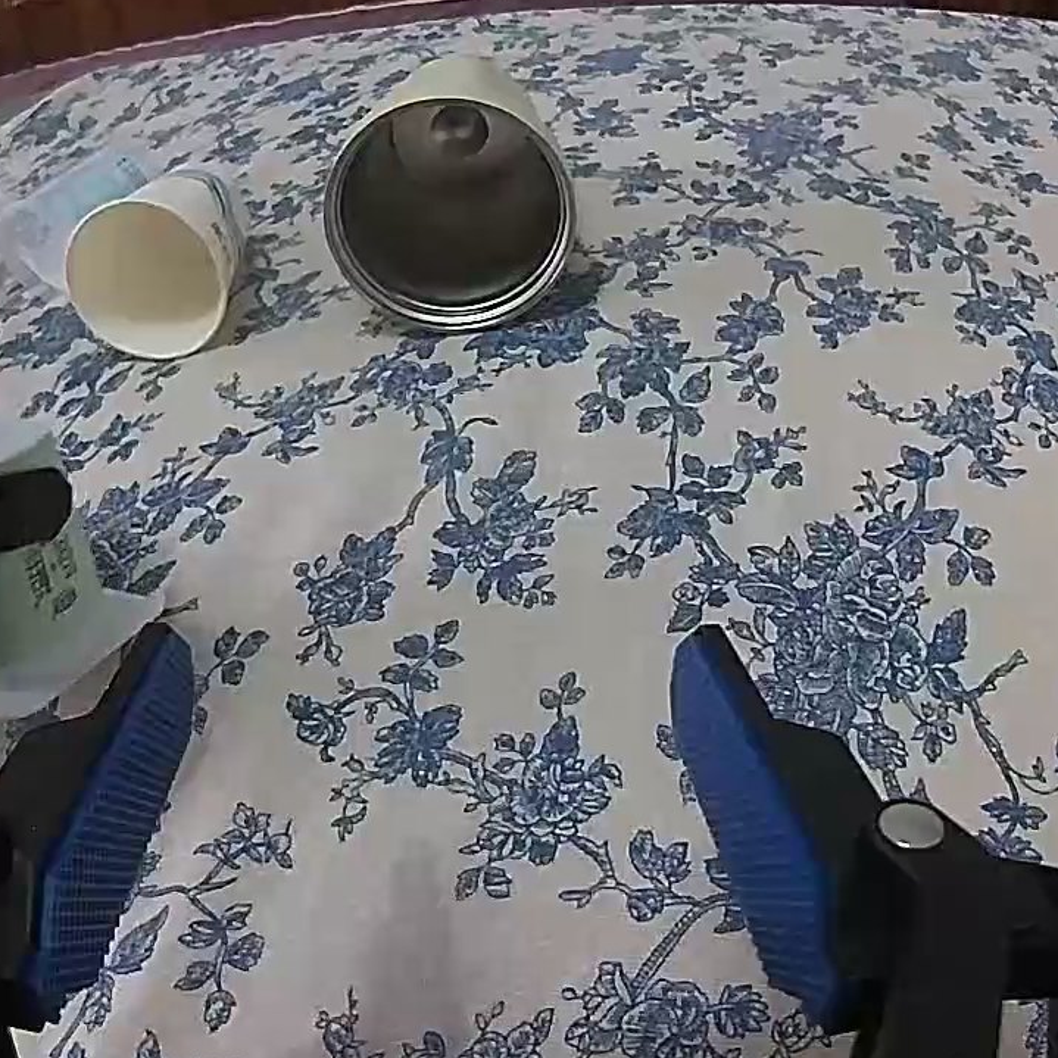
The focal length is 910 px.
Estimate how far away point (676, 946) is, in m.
0.158
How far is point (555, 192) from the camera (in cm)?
33.5
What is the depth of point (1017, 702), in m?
0.179
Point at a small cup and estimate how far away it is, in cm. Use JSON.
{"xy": [155, 258], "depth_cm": 35.4}
